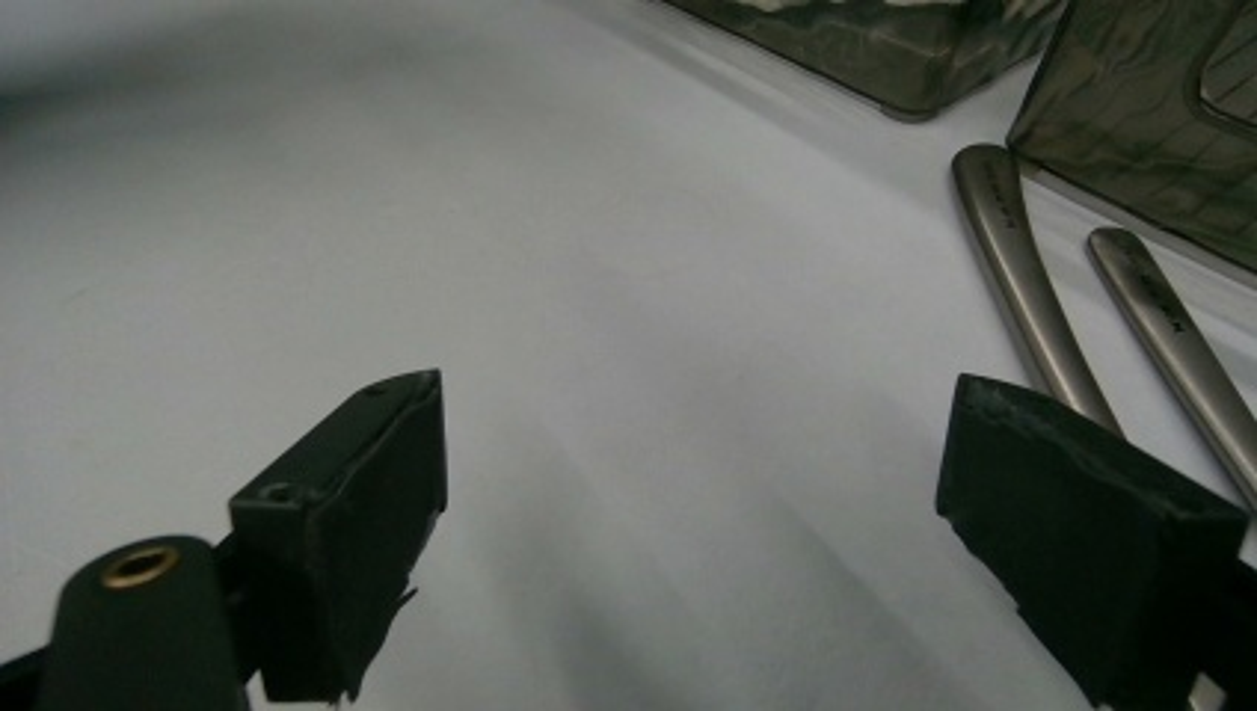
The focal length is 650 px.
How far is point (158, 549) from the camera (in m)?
0.064
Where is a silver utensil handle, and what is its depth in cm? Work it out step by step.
Position in the image: (1139, 288)
Edge pixels: (1166, 375), (1209, 348)
Size in pixels = sqrt((1209 - 1166)**2 + (375 - 348)**2) = 51 px
Actual size ~ 1.1 cm
Distance = focal length * actual size / size in pixels = 650 * 1.1 / 51 = 14.0 cm
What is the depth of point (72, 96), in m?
0.254
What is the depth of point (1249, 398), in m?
0.134
